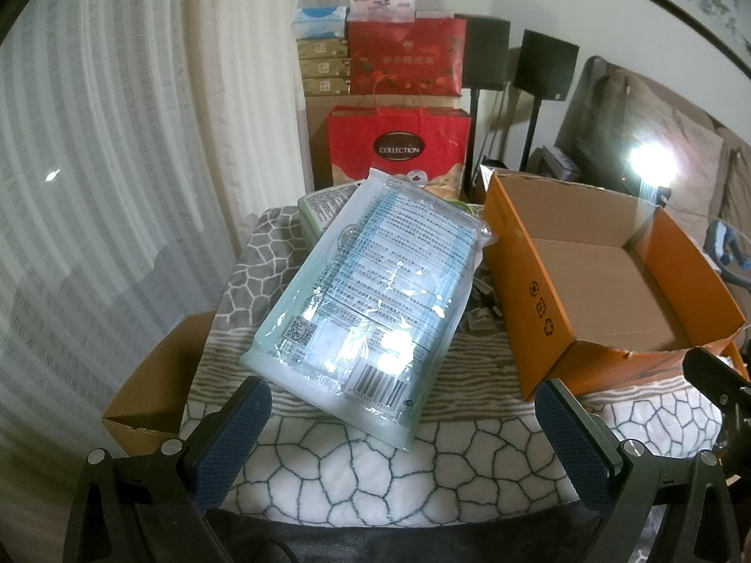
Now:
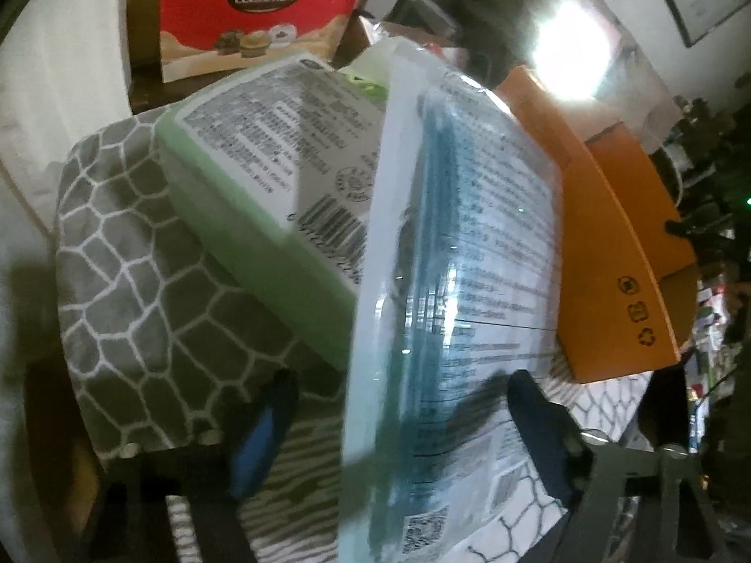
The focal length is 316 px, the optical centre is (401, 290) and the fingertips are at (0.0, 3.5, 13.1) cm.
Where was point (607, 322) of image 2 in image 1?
[529, 327]
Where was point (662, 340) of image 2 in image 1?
[558, 327]
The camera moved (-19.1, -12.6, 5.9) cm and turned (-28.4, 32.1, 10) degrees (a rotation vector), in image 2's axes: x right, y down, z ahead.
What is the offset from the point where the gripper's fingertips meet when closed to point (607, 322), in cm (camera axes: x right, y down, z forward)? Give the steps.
Same point in image 1: (529, 327)
Lens distortion: too large to triangulate
Estimated depth ≈ 19.1 cm
Right of the camera ≈ 14.7 cm
Down from the camera ≈ 2.3 cm
From the fingertips = (right, down, depth) - fingertips = (14.7, 2.3, 19.1) - (0.0, 3.5, 13.1) = (14.7, -1.2, 6.0) cm
Between the fingers? no
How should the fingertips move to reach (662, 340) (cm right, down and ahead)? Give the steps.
Same point in image 1: (558, 327)
Lens distortion: too large to triangulate
Estimated depth ≈ 15.5 cm
Right of the camera ≈ 17.4 cm
Down from the camera ≈ 3.4 cm
From the fingertips = (right, down, depth) - fingertips = (17.4, 3.4, 15.5) - (0.0, 3.5, 13.1) = (17.4, -0.1, 2.4) cm
Between the fingers? no
